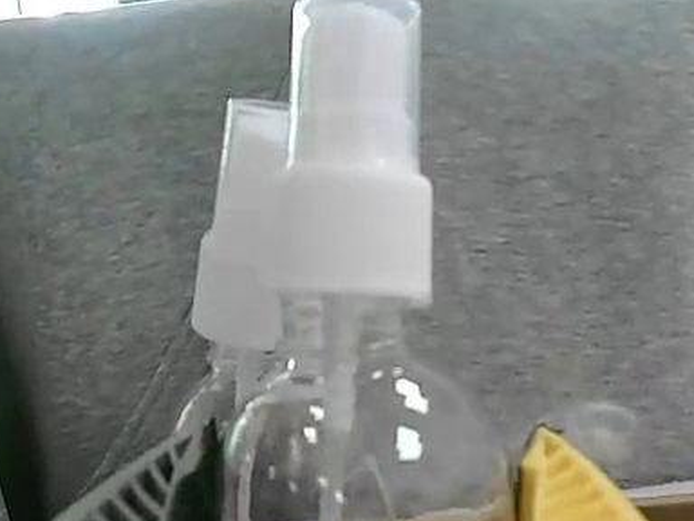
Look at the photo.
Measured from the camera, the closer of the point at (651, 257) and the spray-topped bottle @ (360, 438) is the spray-topped bottle @ (360, 438).
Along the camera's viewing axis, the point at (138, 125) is 30 cm out.
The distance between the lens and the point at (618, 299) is 33 cm.
